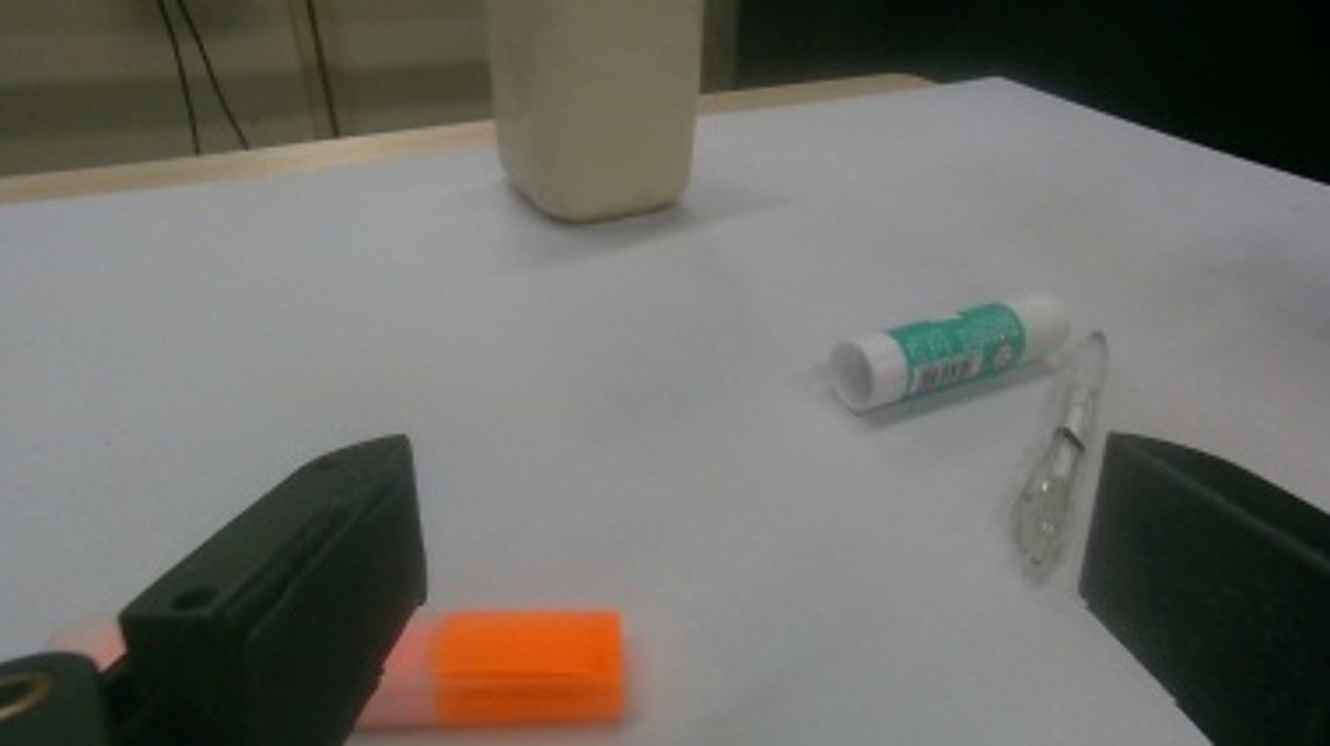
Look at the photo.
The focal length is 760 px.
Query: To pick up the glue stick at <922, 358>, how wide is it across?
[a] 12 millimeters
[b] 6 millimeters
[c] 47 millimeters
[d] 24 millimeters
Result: [d]
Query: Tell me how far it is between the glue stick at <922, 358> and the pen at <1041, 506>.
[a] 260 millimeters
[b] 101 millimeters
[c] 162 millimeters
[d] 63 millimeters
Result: [d]
